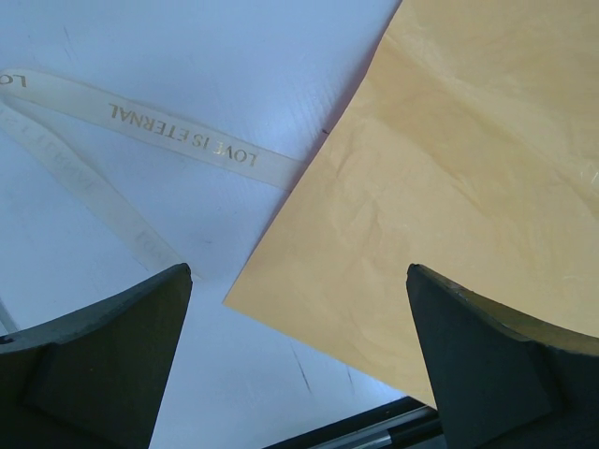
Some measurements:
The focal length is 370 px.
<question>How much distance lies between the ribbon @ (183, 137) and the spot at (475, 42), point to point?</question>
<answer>Around 9.3 inches.</answer>
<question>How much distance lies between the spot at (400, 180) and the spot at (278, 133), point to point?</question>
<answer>Around 4.2 inches.</answer>
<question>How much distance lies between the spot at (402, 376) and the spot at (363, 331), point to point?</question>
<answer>Around 2.6 inches.</answer>
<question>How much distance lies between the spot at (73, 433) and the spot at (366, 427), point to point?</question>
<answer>Around 13.8 inches.</answer>
